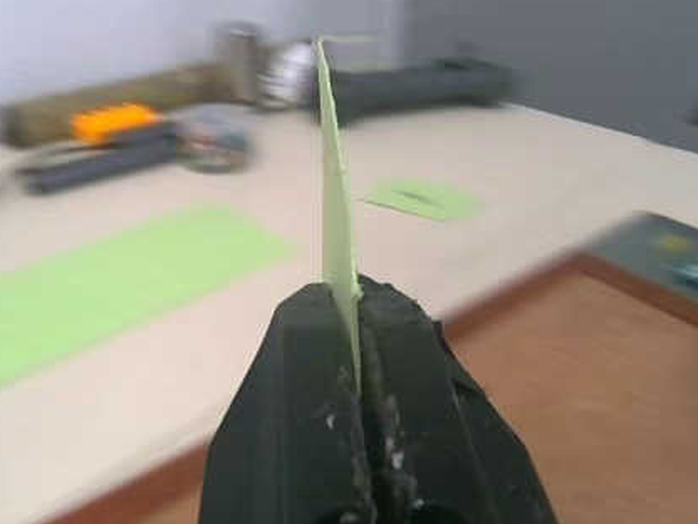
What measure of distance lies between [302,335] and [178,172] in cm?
50.5

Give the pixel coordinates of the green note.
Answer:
[334,200]

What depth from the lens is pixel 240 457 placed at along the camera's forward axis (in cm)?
6.2

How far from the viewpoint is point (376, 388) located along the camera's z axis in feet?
0.227

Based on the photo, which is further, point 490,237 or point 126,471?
point 490,237

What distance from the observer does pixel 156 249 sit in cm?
43.3

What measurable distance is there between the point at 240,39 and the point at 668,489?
58.1 cm

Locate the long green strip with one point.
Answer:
(0,328)

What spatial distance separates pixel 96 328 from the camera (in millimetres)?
352

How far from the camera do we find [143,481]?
246 mm

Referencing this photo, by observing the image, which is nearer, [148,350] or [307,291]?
[307,291]

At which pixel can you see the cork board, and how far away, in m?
[619,429], 0.291 m

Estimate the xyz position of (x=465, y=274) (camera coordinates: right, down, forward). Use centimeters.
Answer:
(7.1, 0.8, 42.0)

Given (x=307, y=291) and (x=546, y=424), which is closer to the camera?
(x=307, y=291)

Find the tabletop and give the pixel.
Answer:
(536, 150)

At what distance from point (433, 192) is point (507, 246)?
9.7 cm

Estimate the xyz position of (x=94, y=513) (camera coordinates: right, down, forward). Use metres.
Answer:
(-0.092, 0.091, 0.232)

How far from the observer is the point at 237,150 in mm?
552

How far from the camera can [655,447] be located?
0.929 ft

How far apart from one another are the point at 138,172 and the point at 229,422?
518mm

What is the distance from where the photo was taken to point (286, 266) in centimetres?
42.1
